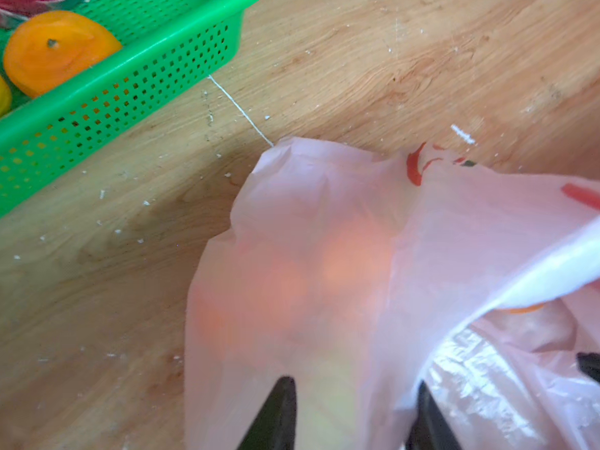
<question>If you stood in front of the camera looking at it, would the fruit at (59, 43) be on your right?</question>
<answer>yes</answer>
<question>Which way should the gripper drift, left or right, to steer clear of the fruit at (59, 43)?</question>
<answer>right</answer>
